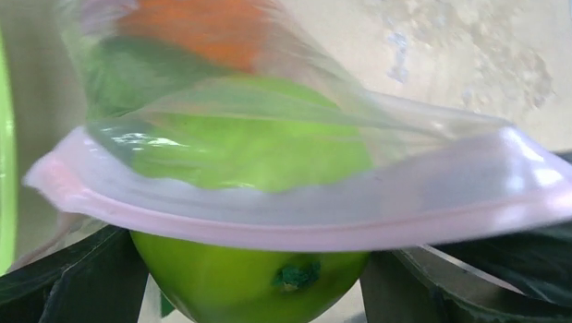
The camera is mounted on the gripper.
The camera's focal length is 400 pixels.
distance camera the point at (40, 269)
Approx. 3.4 in
What is the direct line distance between the point at (386, 38) and the point at (46, 33)?
Approx. 13.1 in
how far away is the point at (504, 52) from the point at (99, 298)
Approx. 22.8 in
What's the distance from my viewpoint to the point at (176, 247)?
Approx. 4.0 in
Find the depth of the point at (386, 38).
Approx. 17.5 in
Need to know the nearer one: the point at (99, 298) or the point at (333, 3).
The point at (99, 298)
